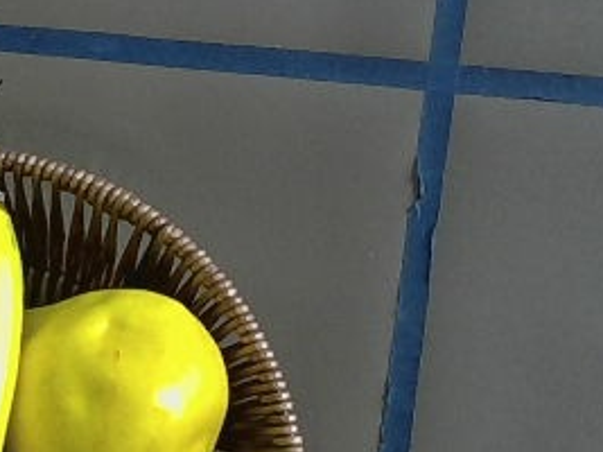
Prompt: Is the point at (190, 376) or the point at (48, 218) the nearer one?
A: the point at (48, 218)
B: the point at (190, 376)
Response: B

Prompt: How far is the point at (432, 224) from where the picture was taken?
A: 36.7 cm
B: 19.9 cm
Response: A

Prompt: What's the distance to the point at (333, 403) from the camera position?
A: 61.6 cm
B: 36.2 cm
C: 105.0 cm
Response: B

Prompt: Estimate how far from the lens the point at (373, 120) is.
A: 21.4 cm
B: 37.2 cm
Response: B

